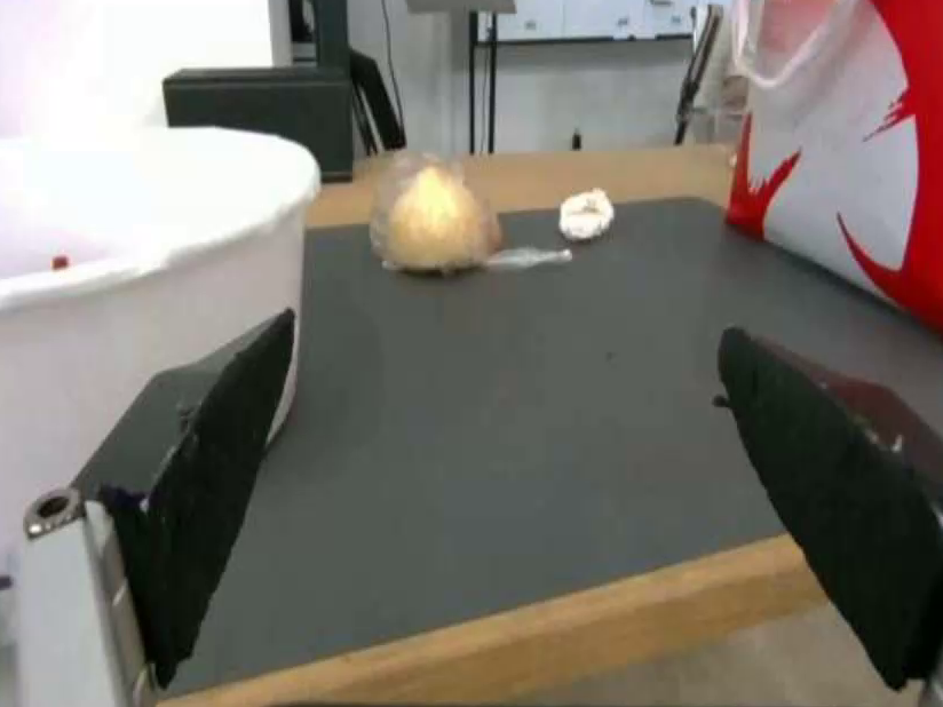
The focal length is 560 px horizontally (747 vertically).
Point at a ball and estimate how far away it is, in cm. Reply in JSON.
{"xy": [429, 216], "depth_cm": 41.9}
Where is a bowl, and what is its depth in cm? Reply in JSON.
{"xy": [85, 273], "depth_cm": 16.1}
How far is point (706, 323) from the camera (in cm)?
37.3
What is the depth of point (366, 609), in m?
0.195
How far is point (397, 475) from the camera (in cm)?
25.0
